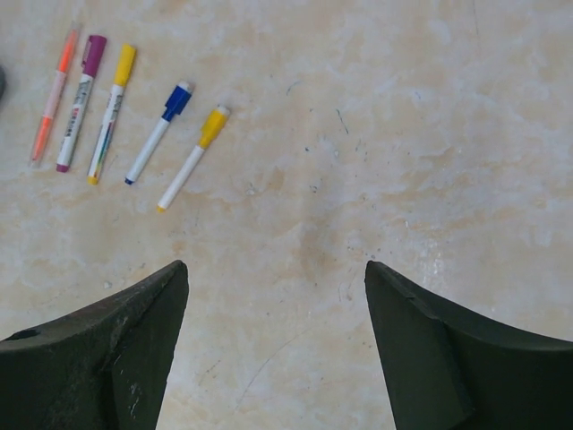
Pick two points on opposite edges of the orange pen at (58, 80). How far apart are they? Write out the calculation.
Physical size ≈ 15.1 cm
Endpoints: (33, 165), (76, 25)
Apparent size = sqrt((76 - 33)^2 + (165 - 25)^2) = 146 px
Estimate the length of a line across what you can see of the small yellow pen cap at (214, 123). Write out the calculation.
Physical size ≈ 4.1 cm
Endpoints: (200, 145), (225, 107)
Apparent size = sqrt((225 - 200)^2 + (145 - 107)^2) = 45 px
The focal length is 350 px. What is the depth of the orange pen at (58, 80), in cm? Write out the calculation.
Depth = focal length * physical size / apparent size = 350 * 15.1 / 146 = 36.2 cm
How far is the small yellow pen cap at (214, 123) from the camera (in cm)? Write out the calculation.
Depth = focal length * physical size / apparent size = 350 * 4.1 / 45 = 31.9 cm
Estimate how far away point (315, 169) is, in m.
0.308
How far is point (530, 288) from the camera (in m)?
0.275
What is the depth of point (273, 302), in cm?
31.2
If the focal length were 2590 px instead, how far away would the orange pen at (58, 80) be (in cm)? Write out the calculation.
Depth = focal length * physical size / apparent size = 2590 * 15.1 / 146 = 267.9 cm
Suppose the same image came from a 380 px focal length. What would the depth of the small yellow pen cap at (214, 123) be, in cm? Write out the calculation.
Depth = focal length * physical size / apparent size = 380 * 4.1 / 45 = 34.6 cm
